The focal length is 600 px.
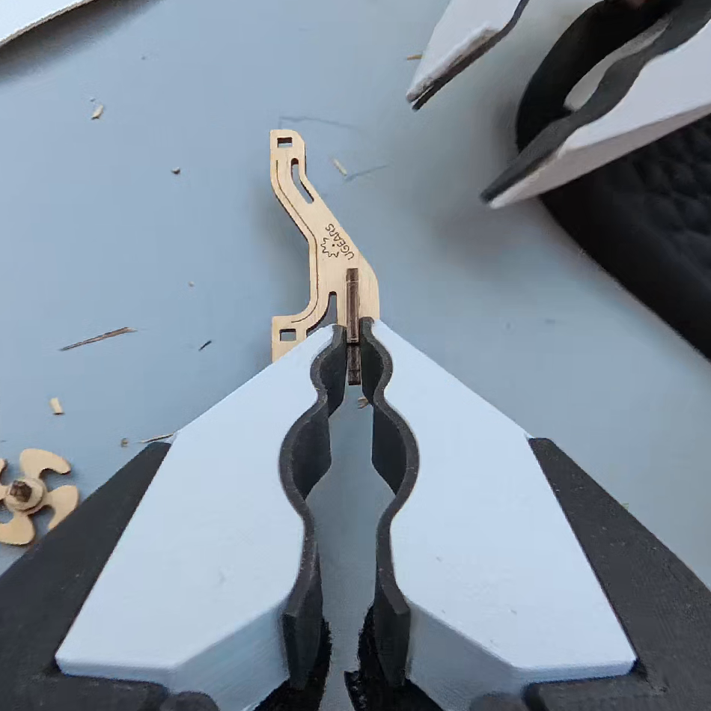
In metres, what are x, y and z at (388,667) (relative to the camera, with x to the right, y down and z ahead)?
(0.004, 0.041, 0.077)

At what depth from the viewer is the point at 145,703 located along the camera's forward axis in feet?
0.197

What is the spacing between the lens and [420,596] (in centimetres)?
7.0

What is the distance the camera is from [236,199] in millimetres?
184

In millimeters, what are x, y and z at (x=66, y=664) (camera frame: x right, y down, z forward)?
(-31, 34, 63)

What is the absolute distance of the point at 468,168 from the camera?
0.220m

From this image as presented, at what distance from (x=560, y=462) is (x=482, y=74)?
19.1 cm

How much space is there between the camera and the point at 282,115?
0.651ft

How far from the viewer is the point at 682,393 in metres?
0.228

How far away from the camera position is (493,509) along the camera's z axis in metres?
0.082

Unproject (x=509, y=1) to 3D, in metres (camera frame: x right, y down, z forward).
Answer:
(0.037, -0.086, 0.151)

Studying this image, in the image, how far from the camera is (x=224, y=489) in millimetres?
86

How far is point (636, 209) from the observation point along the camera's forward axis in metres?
0.217
